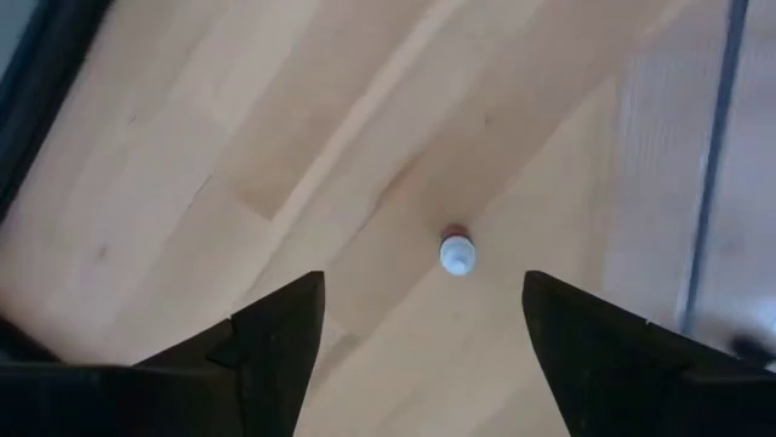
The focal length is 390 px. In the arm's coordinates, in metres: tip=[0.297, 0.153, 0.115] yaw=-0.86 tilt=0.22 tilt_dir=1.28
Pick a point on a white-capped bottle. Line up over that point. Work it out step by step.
White-capped bottle: pixel (456, 254)
Going straight down, the gripper lands at: (434, 219)
Gap right in the picture: about 0.012 m
Gap up in the picture: about -0.014 m
Picture right, in the arm's axes = (cos(yaw), sin(yaw)) = (cos(-0.86), sin(-0.86)) = (0.652, -0.758)
Picture up, in the arm's axes = (-sin(yaw), cos(yaw)) = (0.758, 0.652)
Move = gap right * picture right + gap up * picture up = 0.012 * (0.652, -0.758) + (-0.014) * (0.758, 0.652) = (-0.003, -0.018) m
Target = tip + move = (0.297, 0.153) + (-0.003, -0.018) = (0.294, 0.135) m
Length of the move = sqrt((-0.003)^2 + (-0.018)^2) = 0.018 m
Lined up before the move (within 0.02 m)? 0.018 < 0.02, so yes
